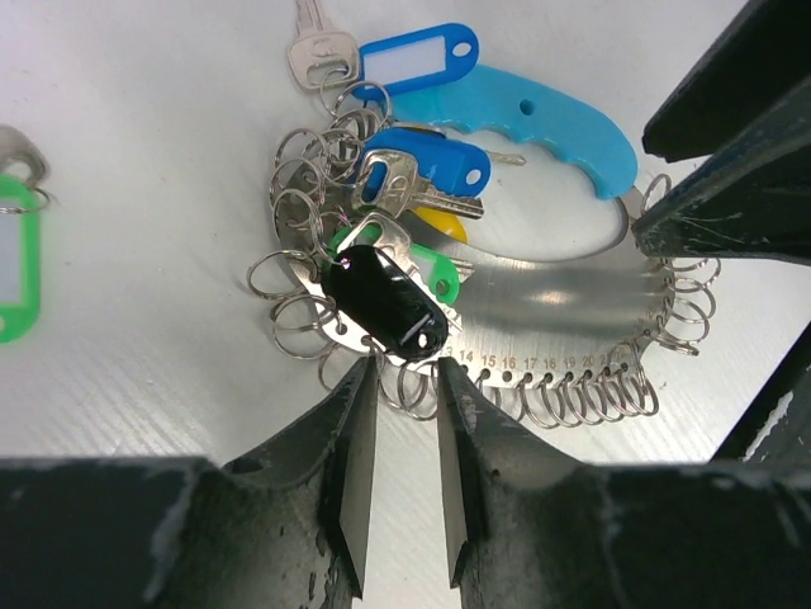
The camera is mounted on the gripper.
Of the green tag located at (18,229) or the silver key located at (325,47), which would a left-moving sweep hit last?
the green tag
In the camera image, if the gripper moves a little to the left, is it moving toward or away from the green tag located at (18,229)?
toward
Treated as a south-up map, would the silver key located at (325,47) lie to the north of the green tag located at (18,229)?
no
